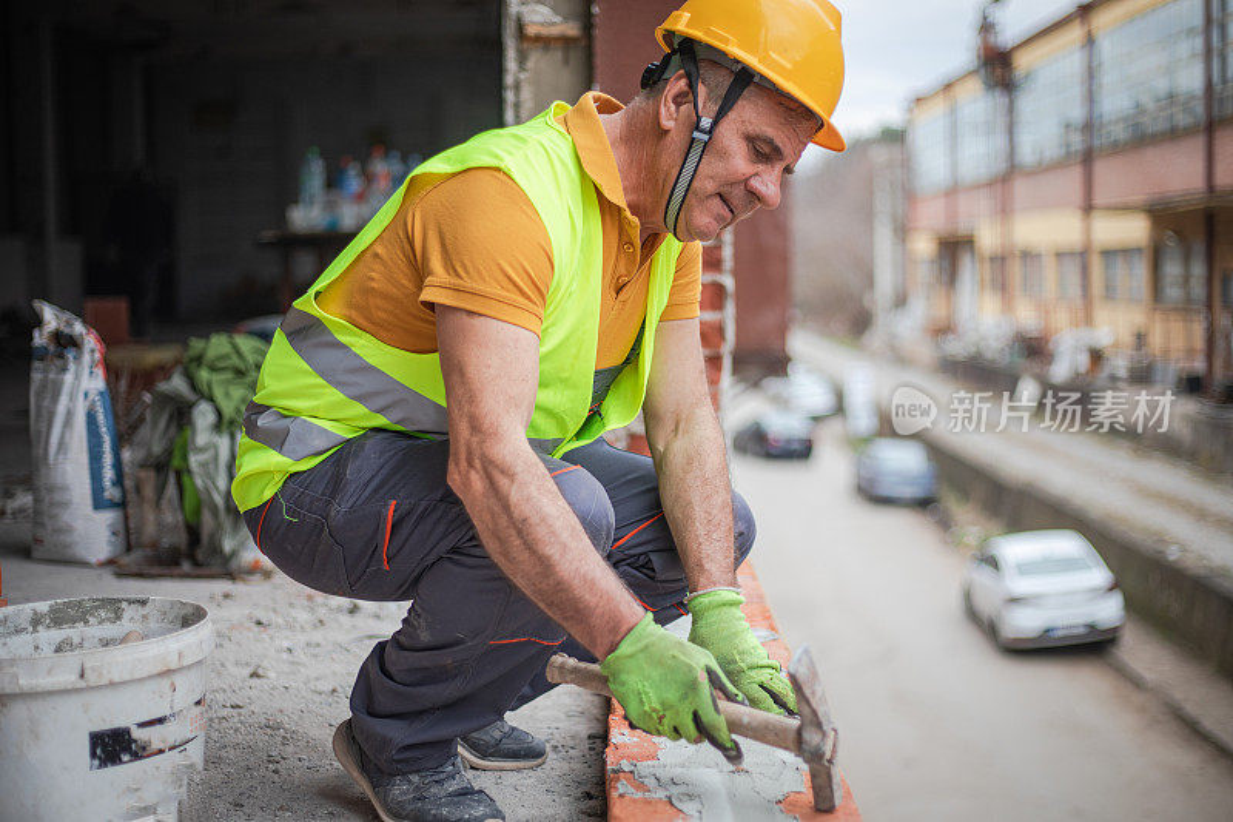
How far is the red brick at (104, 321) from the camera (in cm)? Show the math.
Opposite edges: (108, 296), (108, 346)
Physical size ~ 27.5 cm
Size in pixels = 346 - 296 = 50 px
Focal length ~ 1120 px
Depth = focal length * physical size / size in pixels = 1120 * 27.5 / 50 = 616.0 cm
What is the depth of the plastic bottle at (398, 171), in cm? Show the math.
Opposite edges: (392, 150), (397, 187)
Physical size ~ 27.5 cm
Size in pixels = sqrt((397 - 392)**2 + (187 - 150)**2) = 37 px
Depth = focal length * physical size / size in pixels = 1120 * 27.5 / 37 = 832.4 cm
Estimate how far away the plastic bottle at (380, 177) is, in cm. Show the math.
Opposite edges: (378, 144), (378, 202)
Physical size ~ 39.7 cm
Size in pixels = 202 - 144 = 58 px
Depth = focal length * physical size / size in pixels = 1120 * 39.7 / 58 = 766.6 cm
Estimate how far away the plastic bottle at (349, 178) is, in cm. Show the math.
Opposite edges: (354, 156), (348, 200)
Physical size ~ 29.8 cm
Size in pixels = sqrt((354 - 348)**2 + (200 - 156)**2) = 44 px
Depth = focal length * physical size / size in pixels = 1120 * 29.8 / 44 = 758.5 cm
